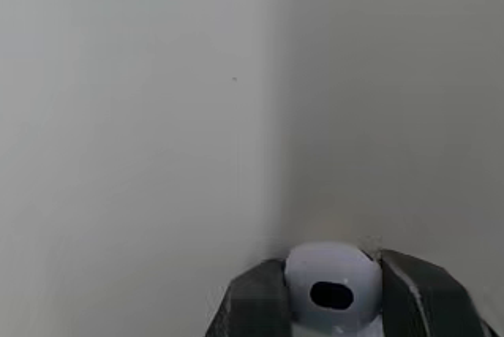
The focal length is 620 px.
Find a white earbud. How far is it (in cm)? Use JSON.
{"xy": [335, 282], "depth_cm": 9.3}
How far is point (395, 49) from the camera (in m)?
0.088
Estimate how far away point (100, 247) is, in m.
0.099
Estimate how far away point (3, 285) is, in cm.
10.2
